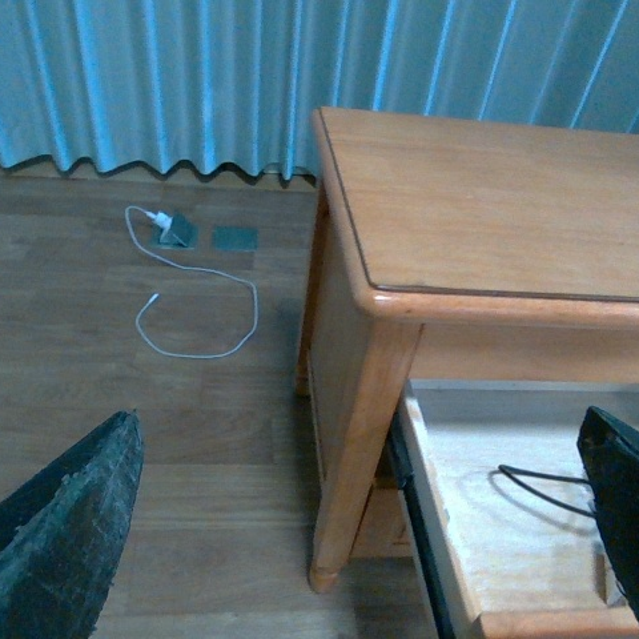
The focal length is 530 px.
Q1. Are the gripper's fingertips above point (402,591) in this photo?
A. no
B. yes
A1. B.

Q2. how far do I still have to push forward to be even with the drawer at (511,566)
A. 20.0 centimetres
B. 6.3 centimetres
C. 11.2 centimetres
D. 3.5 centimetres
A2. A.

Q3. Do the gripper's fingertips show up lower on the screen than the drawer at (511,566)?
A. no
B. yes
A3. A.

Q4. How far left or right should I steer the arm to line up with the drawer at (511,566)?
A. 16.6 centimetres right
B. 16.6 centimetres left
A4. A.

